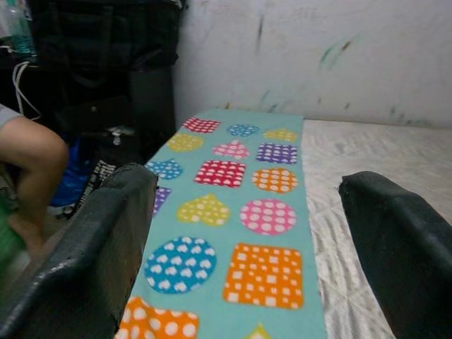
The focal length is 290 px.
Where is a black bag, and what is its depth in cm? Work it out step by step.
Pixel: (101, 35)
Endpoints: (33, 36), (177, 36)
Apparent size = 177 − 33 = 144 px
Real size ≈ 48.5 cm
Distance = focal length × real size / apparent size = 290 × 48.5 / 144 = 97.7 cm
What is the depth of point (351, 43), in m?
1.139
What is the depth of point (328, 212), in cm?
68.8
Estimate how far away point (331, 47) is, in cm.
116.0
